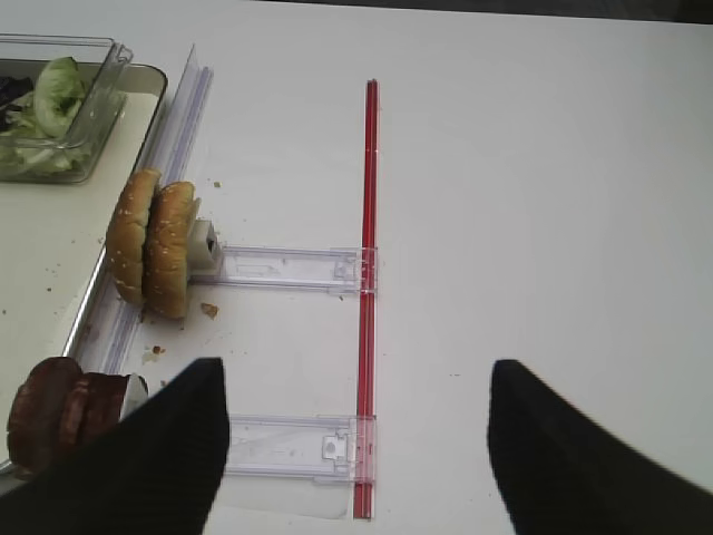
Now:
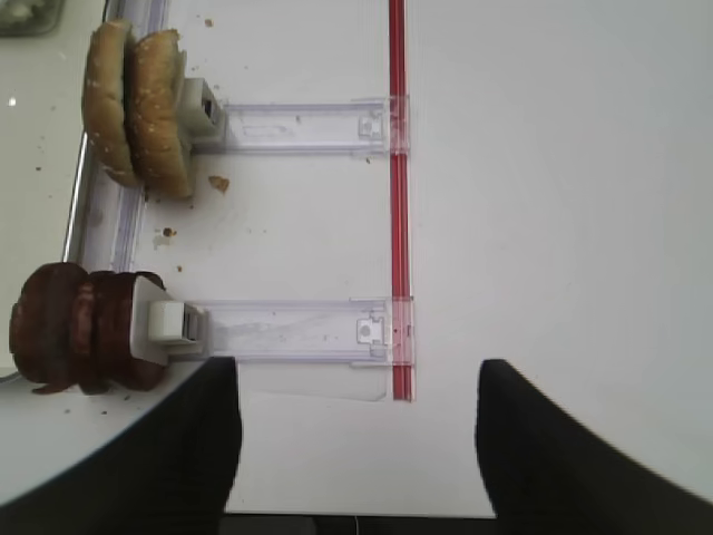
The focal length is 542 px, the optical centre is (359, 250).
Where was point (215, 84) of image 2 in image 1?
[217, 230]
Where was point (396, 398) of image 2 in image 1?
[355, 516]
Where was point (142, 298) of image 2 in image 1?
[131, 395]
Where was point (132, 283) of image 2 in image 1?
[125, 381]
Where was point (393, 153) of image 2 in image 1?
[363, 292]
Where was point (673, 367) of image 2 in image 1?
hidden
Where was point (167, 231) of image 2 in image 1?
[156, 348]
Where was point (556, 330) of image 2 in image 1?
hidden
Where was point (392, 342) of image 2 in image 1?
[355, 460]
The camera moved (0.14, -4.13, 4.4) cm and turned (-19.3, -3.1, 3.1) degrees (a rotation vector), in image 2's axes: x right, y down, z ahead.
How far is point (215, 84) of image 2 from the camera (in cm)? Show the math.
Same point in image 1: (217, 230)
Lens distortion: small
Corrected for the turn = (217, 230) rotated by (19.3, 3.1, -3.1) degrees = (233, 47)
Disparity in y = 47 - 84 = -37 px
Pixels from centre = 47 - 250 = -203 px
Depth = (focal length * move down - pixels from centre * move ahead) / disparity = (542 * (-4.13) - (-203) * 4.4) / (-37) = (-2238.46 - (-893.2)) / (-37) = -1345.26 / (-37) = 36.4 cm
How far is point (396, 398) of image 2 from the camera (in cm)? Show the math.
Same point in image 1: (355, 516)
Lens distortion: small
Corrected for the turn = (355, 516) rotated by (19.3, 3.1, -3.1) degrees = (392, 314)
Disparity in y = 314 - 398 = -84 px
Pixels from centre = 314 - 250 = 64 px
Depth = (focal length * move down - pixels from centre * move ahead) / disparity = (542 * (-4.13) - 64 * 4.4) / (-84) = (-2238.46 - 281.6) / (-84) = -2520.06 / (-84) = 30.0 cm
